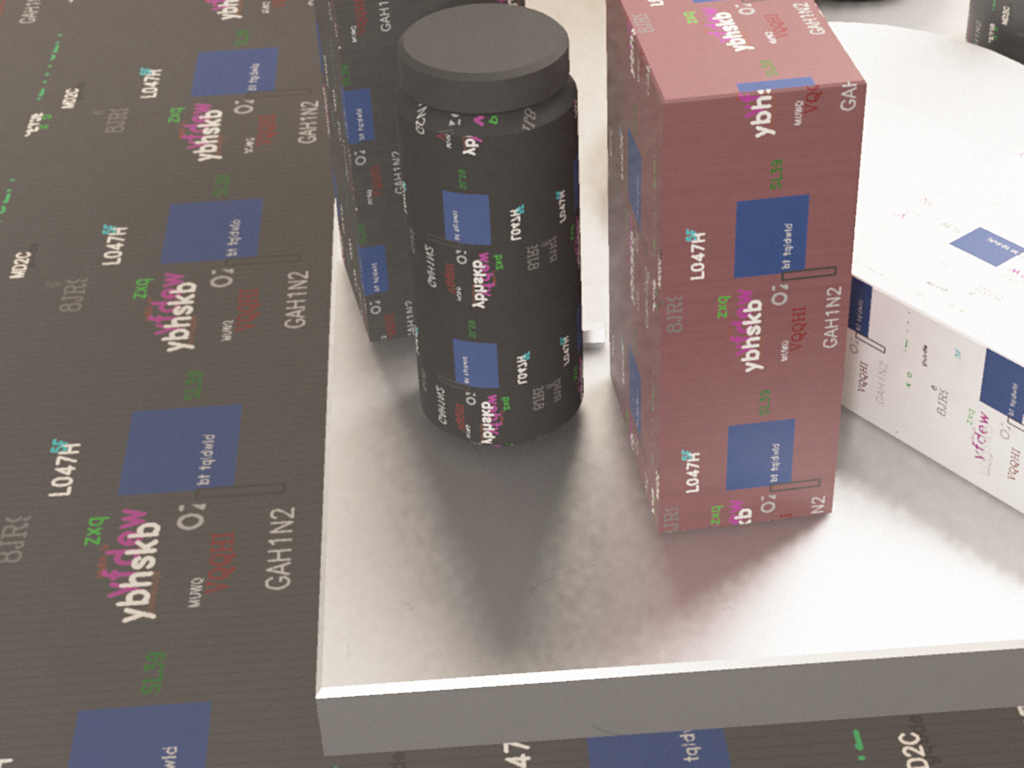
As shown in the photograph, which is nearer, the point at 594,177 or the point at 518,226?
the point at 518,226

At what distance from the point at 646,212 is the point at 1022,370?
0.133 metres

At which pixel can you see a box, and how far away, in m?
[730,251], 0.551 m

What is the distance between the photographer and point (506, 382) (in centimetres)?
63.2

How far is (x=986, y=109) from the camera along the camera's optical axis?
32.46 inches

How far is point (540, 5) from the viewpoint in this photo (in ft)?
3.149

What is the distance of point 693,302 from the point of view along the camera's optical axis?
1.837 ft

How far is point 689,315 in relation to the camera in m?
0.563

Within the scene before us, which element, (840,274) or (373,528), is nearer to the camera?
(840,274)

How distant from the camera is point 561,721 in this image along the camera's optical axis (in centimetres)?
57.4

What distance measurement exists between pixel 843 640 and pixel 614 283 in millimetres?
156

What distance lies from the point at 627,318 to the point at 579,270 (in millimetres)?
24

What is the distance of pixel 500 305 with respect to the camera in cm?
61.3

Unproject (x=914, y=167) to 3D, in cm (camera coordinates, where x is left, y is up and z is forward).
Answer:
(-17.6, 9.5, 79.8)

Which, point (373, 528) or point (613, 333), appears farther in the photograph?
point (613, 333)

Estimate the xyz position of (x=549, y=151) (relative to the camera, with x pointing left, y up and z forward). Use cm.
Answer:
(-1.2, 7.5, 58.8)

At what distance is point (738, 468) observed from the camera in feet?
1.971

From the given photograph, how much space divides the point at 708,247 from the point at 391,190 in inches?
6.56
